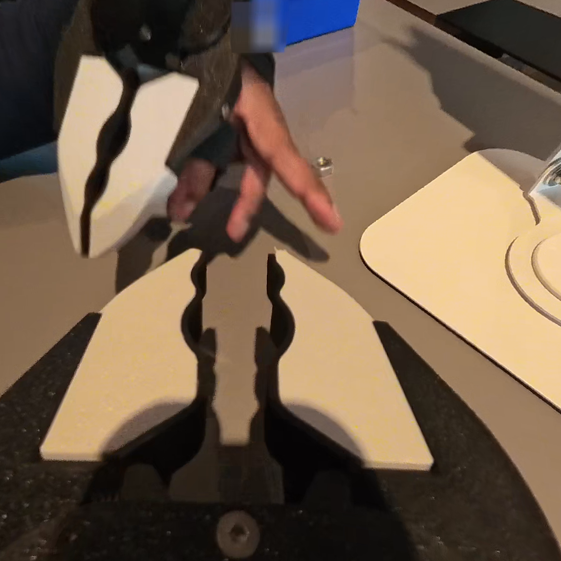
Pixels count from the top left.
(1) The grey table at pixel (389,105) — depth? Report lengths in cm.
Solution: 37.0 centimetres.
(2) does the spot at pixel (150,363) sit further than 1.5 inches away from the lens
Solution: Yes.
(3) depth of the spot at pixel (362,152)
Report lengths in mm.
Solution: 328 millimetres.
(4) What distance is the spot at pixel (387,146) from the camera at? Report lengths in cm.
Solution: 33.1 centimetres.
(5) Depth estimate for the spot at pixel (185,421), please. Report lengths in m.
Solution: 0.068 metres.
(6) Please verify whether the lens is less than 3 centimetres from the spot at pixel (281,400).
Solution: No.
